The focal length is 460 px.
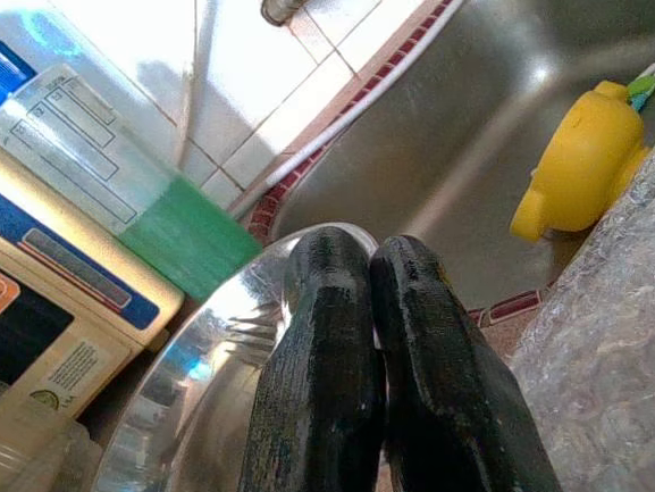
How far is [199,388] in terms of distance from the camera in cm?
24.5

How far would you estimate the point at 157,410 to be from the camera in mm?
239

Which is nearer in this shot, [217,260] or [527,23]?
[217,260]

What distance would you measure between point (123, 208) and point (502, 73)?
0.423 meters

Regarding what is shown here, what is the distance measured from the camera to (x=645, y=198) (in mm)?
126

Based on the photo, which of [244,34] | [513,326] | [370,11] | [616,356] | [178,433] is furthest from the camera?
[370,11]

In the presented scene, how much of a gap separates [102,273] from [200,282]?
0.195ft

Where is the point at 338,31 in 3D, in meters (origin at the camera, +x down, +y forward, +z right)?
(-0.247, 0.520, 0.013)

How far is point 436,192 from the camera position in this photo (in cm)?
48.2

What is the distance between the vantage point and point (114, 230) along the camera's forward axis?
288 mm

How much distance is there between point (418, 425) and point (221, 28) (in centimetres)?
48.9

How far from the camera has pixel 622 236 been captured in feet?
0.406

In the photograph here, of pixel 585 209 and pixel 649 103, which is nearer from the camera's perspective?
pixel 585 209

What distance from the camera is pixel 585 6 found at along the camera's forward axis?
1.458 ft

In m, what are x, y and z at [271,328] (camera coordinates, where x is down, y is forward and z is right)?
(0.045, 0.250, -0.030)

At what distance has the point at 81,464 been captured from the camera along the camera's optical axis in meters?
0.262

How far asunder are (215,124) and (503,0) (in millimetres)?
331

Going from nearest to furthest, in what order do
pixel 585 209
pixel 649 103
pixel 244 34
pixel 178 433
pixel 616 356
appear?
pixel 616 356 → pixel 178 433 → pixel 585 209 → pixel 649 103 → pixel 244 34

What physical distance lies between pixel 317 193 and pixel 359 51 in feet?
0.690

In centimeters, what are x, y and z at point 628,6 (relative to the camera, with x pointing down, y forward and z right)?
(-22.7, 41.8, 28.4)

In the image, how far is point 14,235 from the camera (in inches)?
10.46

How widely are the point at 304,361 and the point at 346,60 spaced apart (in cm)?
52.1

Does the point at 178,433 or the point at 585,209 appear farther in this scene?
the point at 585,209
